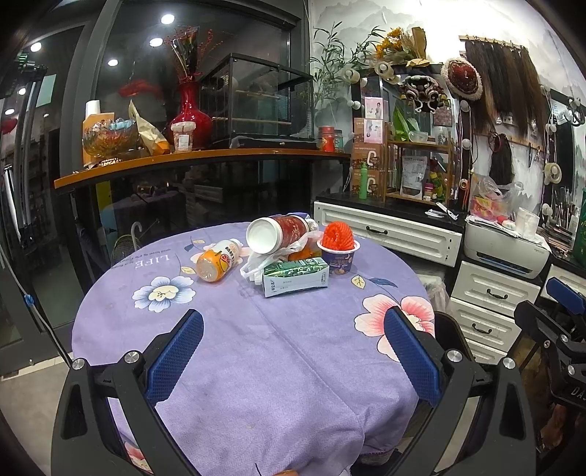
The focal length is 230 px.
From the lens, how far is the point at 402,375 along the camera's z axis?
0.219 metres

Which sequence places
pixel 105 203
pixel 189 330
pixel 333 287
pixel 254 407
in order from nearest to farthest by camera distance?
pixel 189 330, pixel 254 407, pixel 333 287, pixel 105 203

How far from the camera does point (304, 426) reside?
16.8cm

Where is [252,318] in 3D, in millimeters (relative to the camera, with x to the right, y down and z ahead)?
(-65, 114, 336)

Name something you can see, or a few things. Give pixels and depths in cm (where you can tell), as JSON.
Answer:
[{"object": "white plastic bag", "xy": [264, 262], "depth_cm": 39.0}, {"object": "orange-red foam net", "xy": [340, 238]}]

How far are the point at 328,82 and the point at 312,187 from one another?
840 mm

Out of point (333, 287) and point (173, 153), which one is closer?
point (333, 287)

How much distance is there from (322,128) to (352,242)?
3.408 ft

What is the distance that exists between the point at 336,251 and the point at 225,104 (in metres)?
0.932

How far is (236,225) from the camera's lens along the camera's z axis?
800 millimetres

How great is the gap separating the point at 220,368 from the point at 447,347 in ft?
2.029

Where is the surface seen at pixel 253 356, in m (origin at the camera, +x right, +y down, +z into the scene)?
(-0.052, 0.142, 0.262)

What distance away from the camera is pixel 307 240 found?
1.490ft

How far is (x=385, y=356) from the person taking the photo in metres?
0.253

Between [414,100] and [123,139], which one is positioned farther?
[414,100]

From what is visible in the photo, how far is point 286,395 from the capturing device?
8.11 inches

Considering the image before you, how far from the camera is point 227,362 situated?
249 millimetres

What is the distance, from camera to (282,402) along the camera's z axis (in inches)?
7.74
